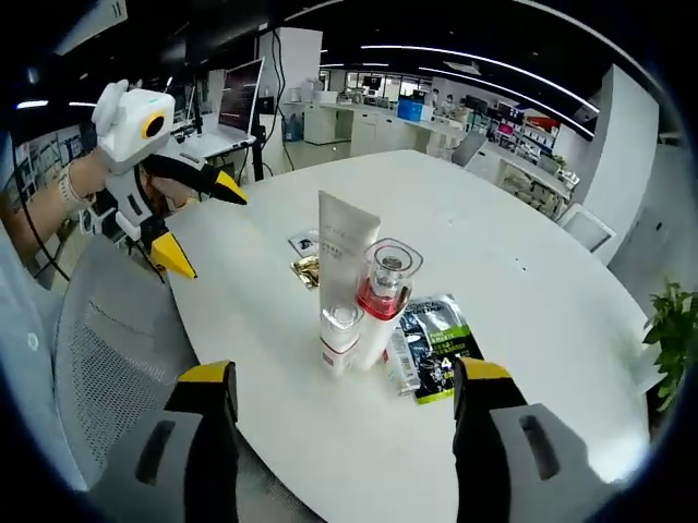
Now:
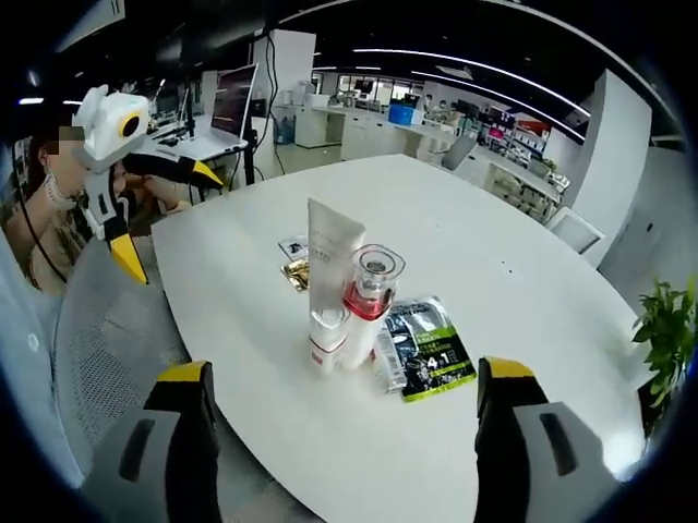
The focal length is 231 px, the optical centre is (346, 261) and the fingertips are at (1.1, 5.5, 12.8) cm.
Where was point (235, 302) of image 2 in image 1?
[243, 300]
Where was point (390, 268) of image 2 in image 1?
[407, 265]
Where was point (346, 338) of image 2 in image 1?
[358, 338]
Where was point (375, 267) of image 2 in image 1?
[391, 263]
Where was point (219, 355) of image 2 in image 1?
[231, 355]
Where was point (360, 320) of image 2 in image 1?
[374, 320]
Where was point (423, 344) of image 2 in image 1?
[437, 344]
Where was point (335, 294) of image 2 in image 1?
[348, 292]
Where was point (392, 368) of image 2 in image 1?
[405, 369]
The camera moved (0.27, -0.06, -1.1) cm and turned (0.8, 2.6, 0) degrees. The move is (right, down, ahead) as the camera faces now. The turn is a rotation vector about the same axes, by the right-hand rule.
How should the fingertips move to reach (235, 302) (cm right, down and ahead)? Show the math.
In image 1: (243, 300)
Lens distortion: small
Without the rotation = (243, 300) rotated by (-0.8, -2.6, 0) degrees = (230, 304)
Parallax in x = 230 - 235 = -5 px, too small to triangulate
Depth by eye: about 31.8 cm
Right of the camera: about -16.9 cm
Down from the camera: about 6.3 cm
From the fingertips = (right, down, depth) - fingertips = (-16.9, 6.3, 31.8) - (1.1, 5.5, 12.8) = (-18.0, 0.8, 19.0) cm
Between the fingers? no
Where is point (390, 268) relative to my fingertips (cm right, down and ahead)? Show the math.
In image 1: (407, 265)
Lens distortion: small
Without the rotation = (407, 265) rotated by (-0.8, -2.6, 0) degrees = (396, 268)
Parallax in x = 396 - 390 = 6 px, too small to triangulate
Depth by eye: about 16.9 cm
Right of the camera = (x - centre x) * depth / focal length = (390 - 346) * 16.9 / 231 = 3.2 cm
Down from the camera = (y - centre y) * depth / focal length = (268 - 261) * 16.9 / 231 = 0.5 cm
From the fingertips = (right, down, depth) - fingertips = (3.2, 0.5, 16.9) - (1.1, 5.5, 12.8) = (2.1, -5.0, 4.1) cm
Between the fingers? no
